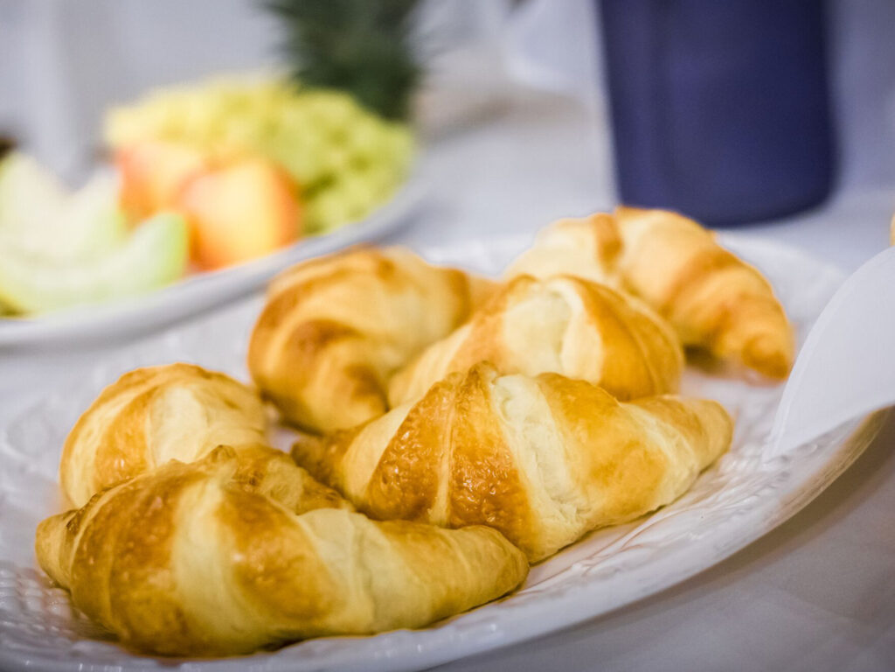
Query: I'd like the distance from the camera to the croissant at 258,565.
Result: 34.0 cm
